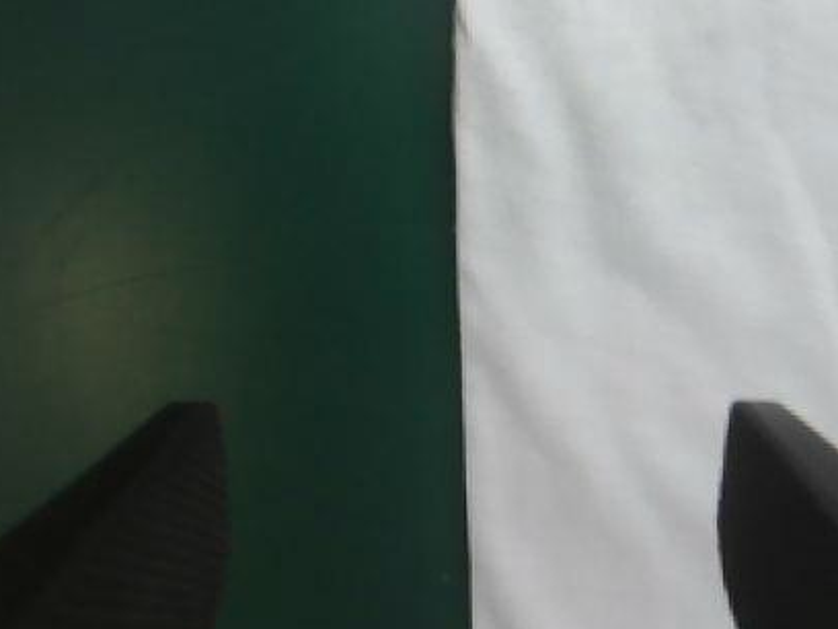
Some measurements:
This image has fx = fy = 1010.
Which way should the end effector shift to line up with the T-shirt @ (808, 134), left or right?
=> Going by the photo, right.
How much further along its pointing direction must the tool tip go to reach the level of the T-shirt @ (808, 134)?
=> Roughly 104mm ahead of the tips.
